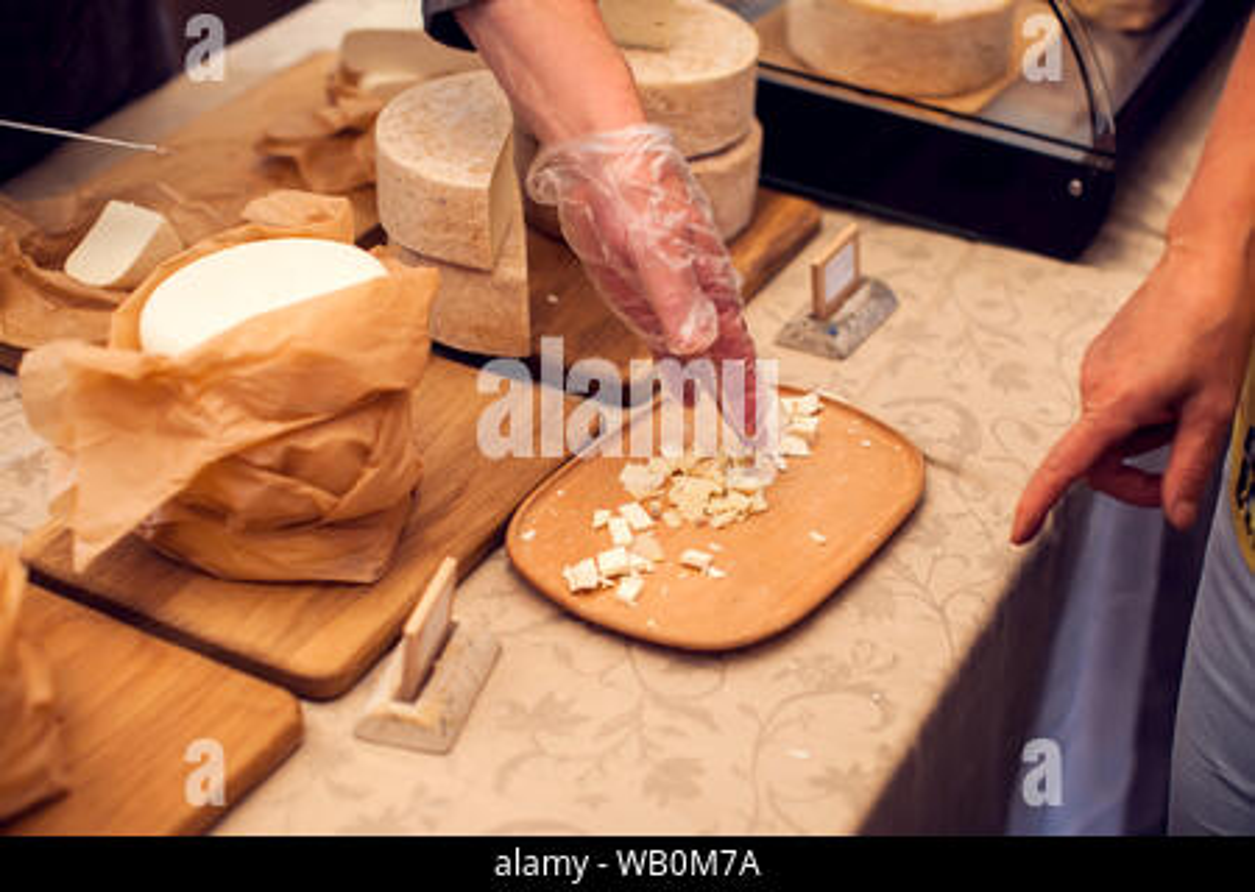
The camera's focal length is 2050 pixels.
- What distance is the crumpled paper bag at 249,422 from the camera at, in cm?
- About 99.1cm from the camera.
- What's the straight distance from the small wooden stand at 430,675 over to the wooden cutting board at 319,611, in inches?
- approx 2.8in
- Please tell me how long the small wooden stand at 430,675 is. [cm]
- around 9.5cm
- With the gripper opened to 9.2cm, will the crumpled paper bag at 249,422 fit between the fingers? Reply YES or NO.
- NO
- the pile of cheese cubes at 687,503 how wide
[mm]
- Best guess: 75mm.
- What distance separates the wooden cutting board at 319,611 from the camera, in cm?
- I'd say 105.1cm.
